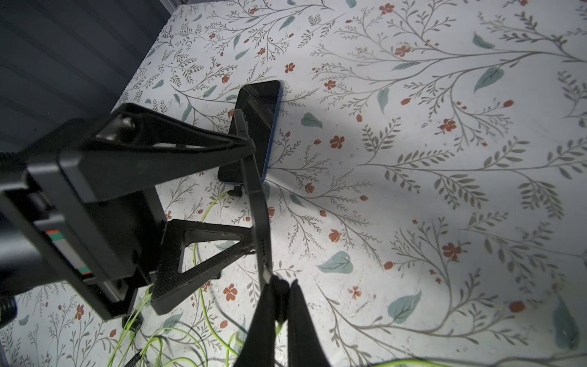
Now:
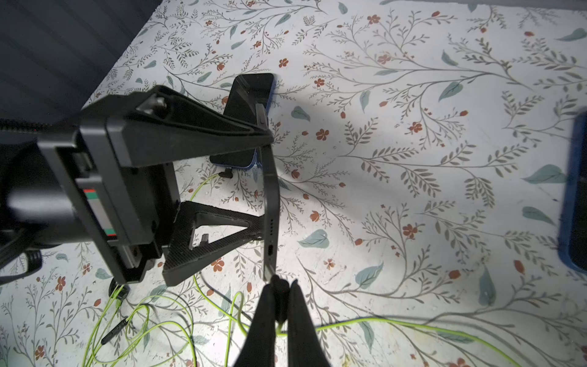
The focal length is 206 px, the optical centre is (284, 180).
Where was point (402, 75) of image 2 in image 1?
[426, 66]
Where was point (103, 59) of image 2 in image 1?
[115, 83]
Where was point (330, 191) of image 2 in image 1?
[350, 206]
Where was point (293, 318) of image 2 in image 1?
on the gripper
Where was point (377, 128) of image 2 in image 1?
[401, 129]
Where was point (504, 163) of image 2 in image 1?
[571, 161]
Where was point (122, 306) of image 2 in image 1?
[136, 338]
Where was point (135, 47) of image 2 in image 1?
[144, 69]
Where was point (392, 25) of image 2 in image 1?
[409, 12]
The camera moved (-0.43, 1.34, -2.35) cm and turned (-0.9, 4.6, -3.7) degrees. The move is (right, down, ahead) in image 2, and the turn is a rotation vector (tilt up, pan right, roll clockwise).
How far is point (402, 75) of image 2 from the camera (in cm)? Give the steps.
Same point in image 1: (426, 66)
Lens distortion: small, but non-square pixels can throw off triangulation
Depth by eye ≈ 26.5 cm
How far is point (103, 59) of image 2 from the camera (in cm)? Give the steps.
Same point in image 1: (115, 83)
Lens distortion: small, but non-square pixels can throw off triangulation
Depth by eye ≈ 47.7 cm
